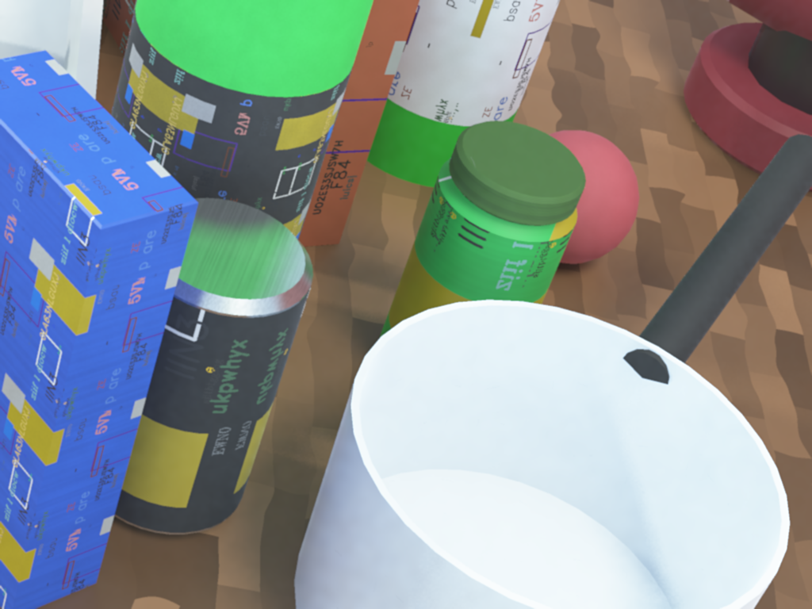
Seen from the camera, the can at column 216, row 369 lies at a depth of 26.9 inches.
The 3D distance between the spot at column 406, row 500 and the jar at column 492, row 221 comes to 4.8 inches.
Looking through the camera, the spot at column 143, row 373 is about 25.3 inches away.
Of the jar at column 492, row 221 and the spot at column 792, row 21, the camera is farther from the spot at column 792, row 21.
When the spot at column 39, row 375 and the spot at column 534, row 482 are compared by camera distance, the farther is the spot at column 534, row 482.
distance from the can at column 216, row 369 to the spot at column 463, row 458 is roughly 6.4 inches
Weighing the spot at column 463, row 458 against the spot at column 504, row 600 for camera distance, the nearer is the spot at column 504, row 600.
